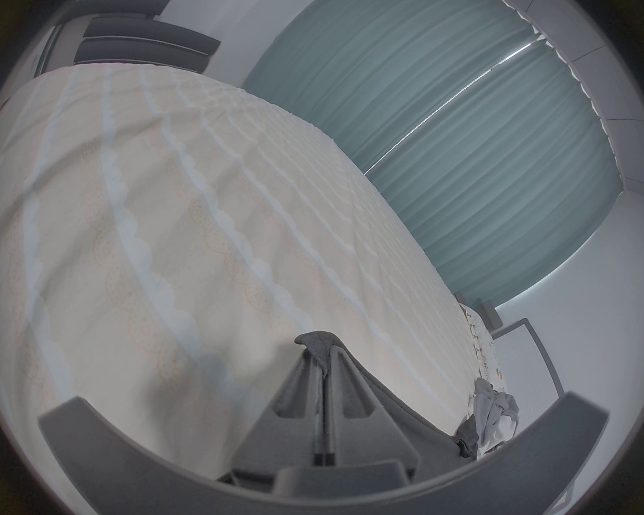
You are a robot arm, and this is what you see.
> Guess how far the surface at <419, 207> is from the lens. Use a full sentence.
The range from the camera to the surface at <419, 207> is 48.7 in.
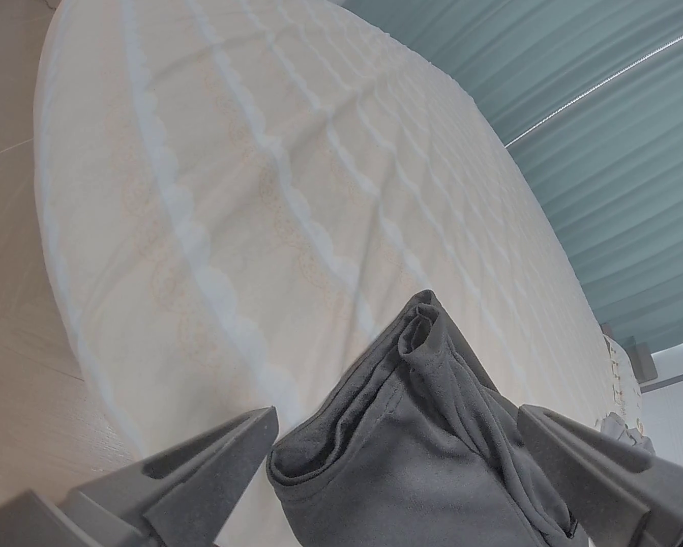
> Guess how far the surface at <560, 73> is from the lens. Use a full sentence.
The range from the camera to the surface at <560, 73> is 35.0 in.
